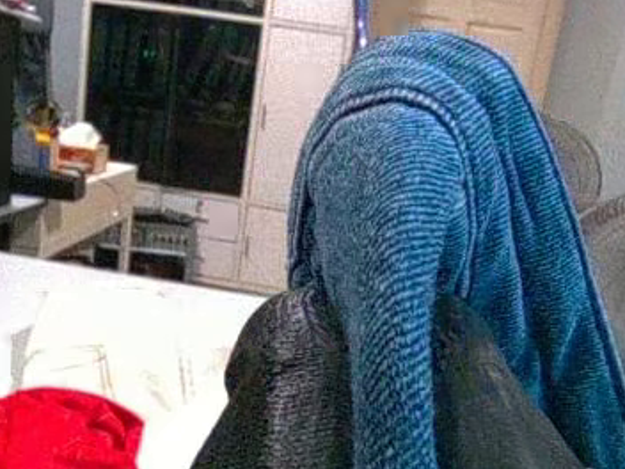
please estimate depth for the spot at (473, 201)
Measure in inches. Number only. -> 3.7
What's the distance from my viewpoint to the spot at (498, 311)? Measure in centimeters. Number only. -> 10.2
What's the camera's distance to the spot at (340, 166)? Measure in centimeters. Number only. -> 8.8
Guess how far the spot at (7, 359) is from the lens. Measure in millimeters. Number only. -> 751
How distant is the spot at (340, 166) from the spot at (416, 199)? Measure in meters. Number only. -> 0.014
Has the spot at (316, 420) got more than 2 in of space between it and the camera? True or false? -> true
